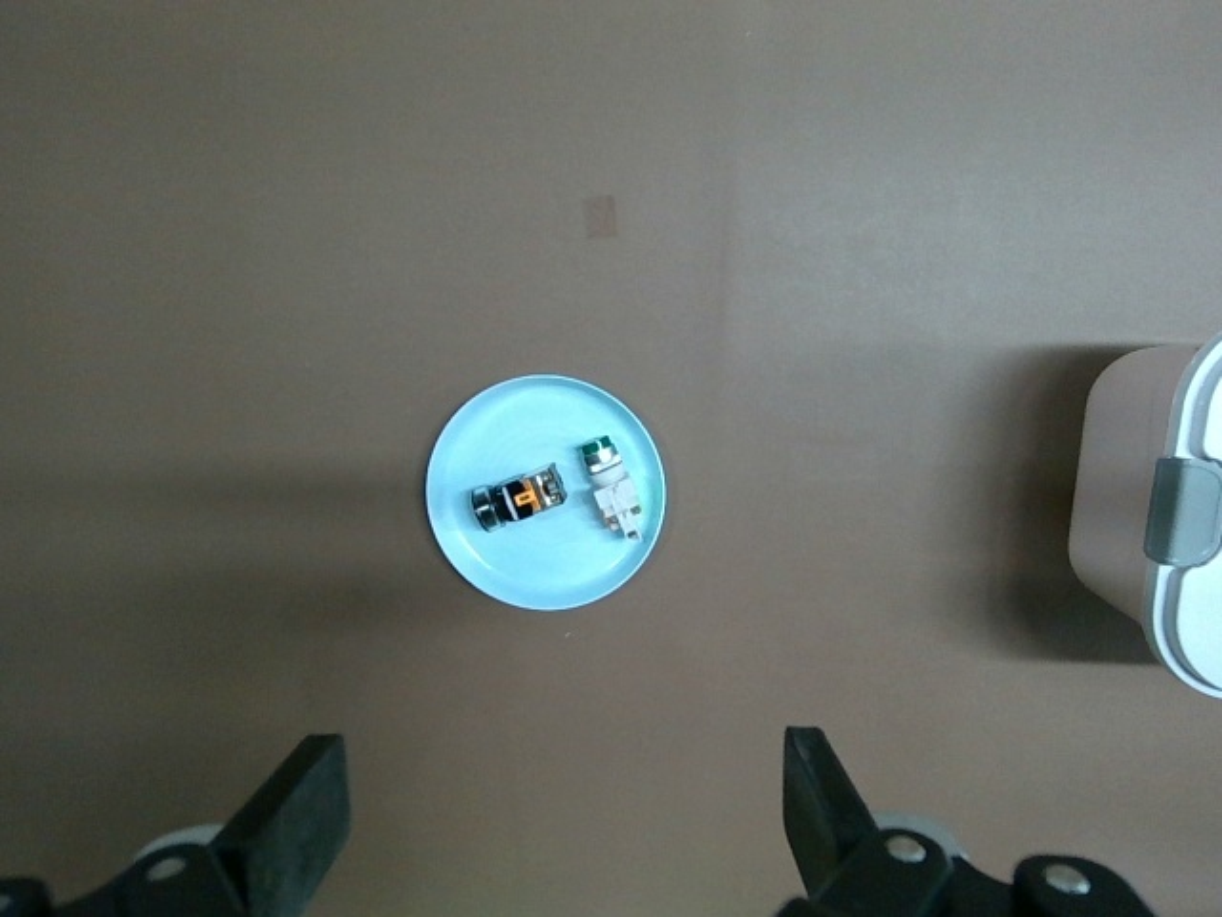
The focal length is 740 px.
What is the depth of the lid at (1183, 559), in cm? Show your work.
Physical span ~ 18.4 cm
Opposite edges: (1183, 377), (1183, 679)
Apparent span = 679 - 377 = 302 px
Distance from the camera = focal length * physical span / apparent span = 740 * 18.4 / 302 = 45.1 cm
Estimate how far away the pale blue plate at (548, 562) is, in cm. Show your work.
Physical span ~ 18.4 cm
Opposite edges: (462, 408), (629, 576)
Apparent span = sqrt((629 - 462)**2 + (576 - 408)**2) = 237 px
Distance from the camera = focal length * physical span / apparent span = 740 * 18.4 / 237 = 57.5 cm
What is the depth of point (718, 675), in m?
0.61
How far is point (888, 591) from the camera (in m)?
0.60
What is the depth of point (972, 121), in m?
0.54
